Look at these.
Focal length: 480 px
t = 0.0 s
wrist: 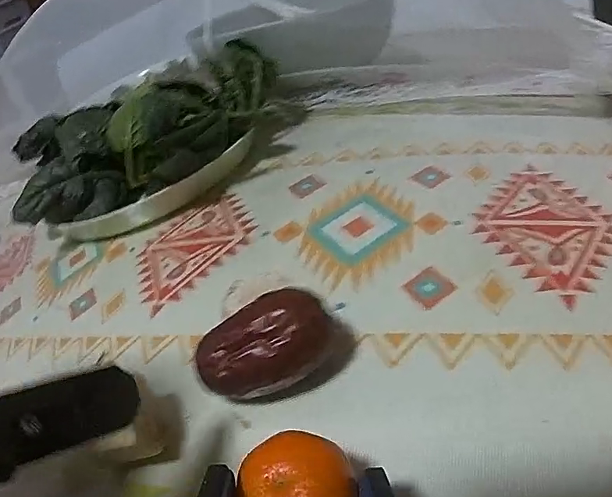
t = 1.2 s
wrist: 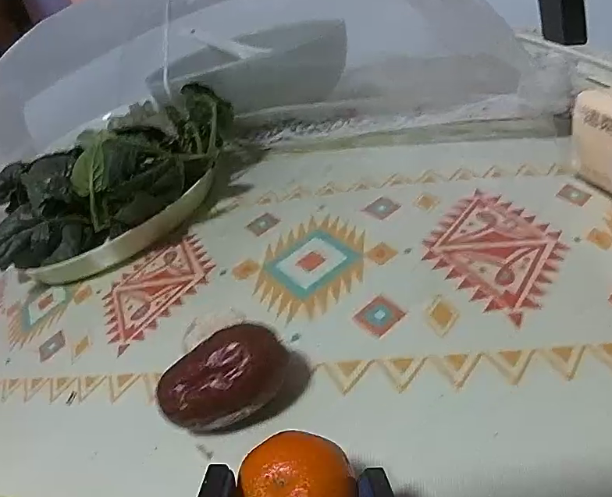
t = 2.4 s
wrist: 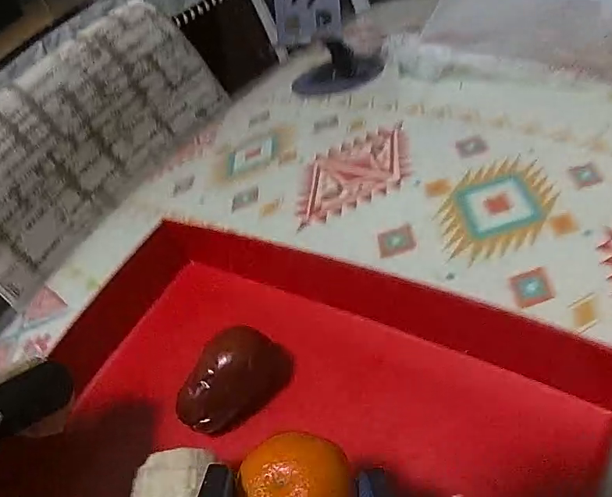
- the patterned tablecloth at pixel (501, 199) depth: 233 mm
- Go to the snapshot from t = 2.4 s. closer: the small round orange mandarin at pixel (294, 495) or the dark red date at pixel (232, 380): the small round orange mandarin
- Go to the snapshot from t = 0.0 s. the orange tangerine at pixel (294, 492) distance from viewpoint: 103 mm
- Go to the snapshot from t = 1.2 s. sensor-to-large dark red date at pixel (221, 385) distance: 156 mm
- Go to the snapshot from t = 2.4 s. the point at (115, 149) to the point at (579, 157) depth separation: 328 mm
